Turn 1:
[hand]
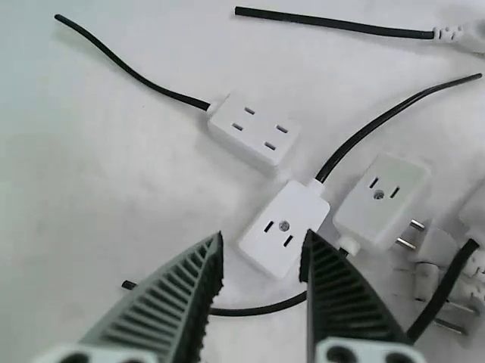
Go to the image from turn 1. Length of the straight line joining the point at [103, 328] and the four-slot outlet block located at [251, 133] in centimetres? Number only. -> 11.0
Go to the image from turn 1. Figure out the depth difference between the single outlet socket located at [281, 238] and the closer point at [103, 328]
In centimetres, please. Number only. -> 7.0
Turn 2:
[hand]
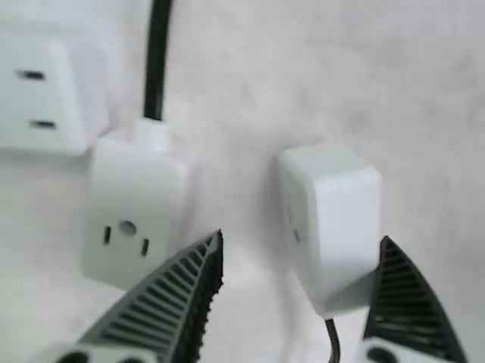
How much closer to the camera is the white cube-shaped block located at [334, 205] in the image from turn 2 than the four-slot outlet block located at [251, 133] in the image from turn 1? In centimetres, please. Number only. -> 8.1
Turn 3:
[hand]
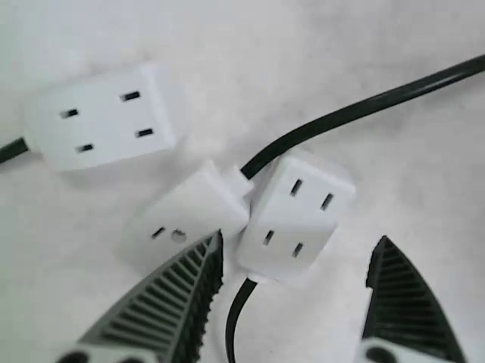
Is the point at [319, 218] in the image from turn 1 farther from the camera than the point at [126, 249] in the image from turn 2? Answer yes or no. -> yes
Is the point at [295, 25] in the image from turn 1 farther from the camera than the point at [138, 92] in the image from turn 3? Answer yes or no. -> yes
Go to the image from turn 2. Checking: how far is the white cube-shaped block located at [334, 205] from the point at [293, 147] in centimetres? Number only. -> 2.3
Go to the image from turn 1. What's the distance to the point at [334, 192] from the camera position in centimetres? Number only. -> 17.8
